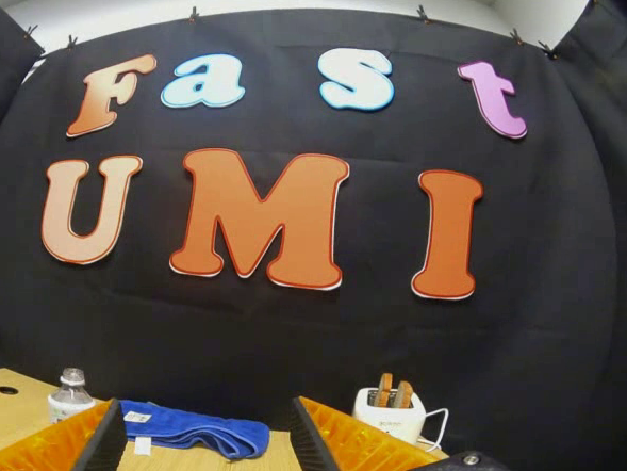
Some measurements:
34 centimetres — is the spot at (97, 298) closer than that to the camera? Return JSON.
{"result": false}
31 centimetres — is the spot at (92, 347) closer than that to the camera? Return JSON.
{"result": false}
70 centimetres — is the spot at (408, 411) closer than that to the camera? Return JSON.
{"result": true}
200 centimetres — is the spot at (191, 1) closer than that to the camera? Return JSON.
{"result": true}
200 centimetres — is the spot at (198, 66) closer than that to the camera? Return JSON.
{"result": true}
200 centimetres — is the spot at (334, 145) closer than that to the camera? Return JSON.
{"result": true}
